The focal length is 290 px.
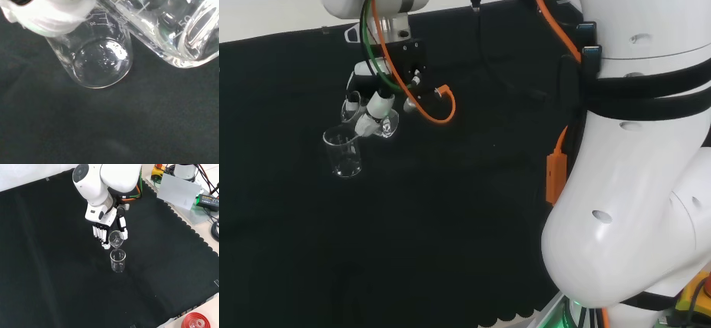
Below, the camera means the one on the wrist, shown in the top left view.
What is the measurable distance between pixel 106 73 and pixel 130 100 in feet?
0.103

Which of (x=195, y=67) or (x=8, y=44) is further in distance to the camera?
(x=8, y=44)

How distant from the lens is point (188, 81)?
0.789 feet

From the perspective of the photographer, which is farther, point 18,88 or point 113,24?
point 18,88

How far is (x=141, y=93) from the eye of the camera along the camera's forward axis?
0.798ft

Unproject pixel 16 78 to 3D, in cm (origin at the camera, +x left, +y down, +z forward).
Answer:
(9.1, -0.3, 28.0)

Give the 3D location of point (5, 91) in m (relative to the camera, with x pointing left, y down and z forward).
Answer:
(0.099, 0.009, 0.274)

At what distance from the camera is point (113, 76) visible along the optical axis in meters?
0.251

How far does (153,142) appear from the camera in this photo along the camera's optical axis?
21.8 cm

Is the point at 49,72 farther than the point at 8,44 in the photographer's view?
No

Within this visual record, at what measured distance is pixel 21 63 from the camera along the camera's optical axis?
29.0cm

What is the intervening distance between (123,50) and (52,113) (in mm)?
82

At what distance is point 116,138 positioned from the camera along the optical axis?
22.6 cm

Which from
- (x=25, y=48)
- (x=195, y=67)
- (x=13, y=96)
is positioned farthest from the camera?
(x=25, y=48)

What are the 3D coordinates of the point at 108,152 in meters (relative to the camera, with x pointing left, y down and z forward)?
(0.000, 0.055, 0.221)

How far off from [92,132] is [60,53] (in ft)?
0.224

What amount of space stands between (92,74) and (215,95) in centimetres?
9.8

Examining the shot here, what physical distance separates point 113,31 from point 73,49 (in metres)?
0.037

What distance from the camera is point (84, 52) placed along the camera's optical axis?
224mm

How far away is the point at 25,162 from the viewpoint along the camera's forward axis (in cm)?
23.1

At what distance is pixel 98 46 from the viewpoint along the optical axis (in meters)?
0.233

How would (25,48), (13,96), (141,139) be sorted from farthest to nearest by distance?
(25,48) → (13,96) → (141,139)

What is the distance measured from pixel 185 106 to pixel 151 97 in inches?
1.07
